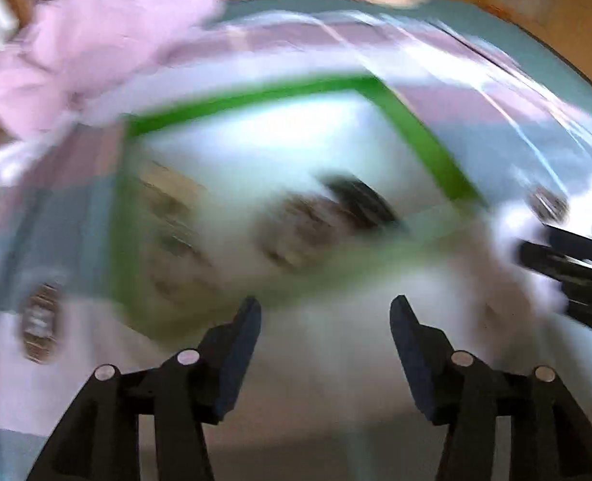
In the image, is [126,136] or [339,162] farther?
[339,162]

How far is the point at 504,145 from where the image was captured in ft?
1.147

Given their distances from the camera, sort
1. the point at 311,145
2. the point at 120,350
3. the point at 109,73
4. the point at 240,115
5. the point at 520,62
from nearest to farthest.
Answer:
the point at 120,350 → the point at 240,115 → the point at 311,145 → the point at 109,73 → the point at 520,62

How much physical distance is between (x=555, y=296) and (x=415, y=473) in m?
0.241

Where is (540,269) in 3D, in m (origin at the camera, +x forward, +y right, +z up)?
(0.152, 0.167, -0.023)

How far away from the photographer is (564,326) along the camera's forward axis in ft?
0.699

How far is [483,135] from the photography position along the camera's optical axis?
0.357 meters

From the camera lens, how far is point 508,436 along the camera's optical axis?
0.168 m

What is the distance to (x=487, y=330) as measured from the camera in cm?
22.1

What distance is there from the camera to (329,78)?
287 millimetres

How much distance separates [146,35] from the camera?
396 millimetres

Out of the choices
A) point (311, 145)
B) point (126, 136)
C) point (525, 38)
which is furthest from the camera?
point (525, 38)

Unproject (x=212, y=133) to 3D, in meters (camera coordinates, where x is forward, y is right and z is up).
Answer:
(0.301, -0.093, 0.115)

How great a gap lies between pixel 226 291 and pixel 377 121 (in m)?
0.258

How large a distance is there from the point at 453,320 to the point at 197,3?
713 millimetres

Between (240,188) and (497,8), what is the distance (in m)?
1.729

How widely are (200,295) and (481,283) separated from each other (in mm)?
258

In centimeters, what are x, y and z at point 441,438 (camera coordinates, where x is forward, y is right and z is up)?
(17.7, 11.1, -16.2)

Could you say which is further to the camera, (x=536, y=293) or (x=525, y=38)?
(x=525, y=38)

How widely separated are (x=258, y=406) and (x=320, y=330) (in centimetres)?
7.8

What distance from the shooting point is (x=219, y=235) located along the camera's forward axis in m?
0.266

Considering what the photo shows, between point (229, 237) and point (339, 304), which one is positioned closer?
point (339, 304)

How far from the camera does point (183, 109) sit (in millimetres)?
261
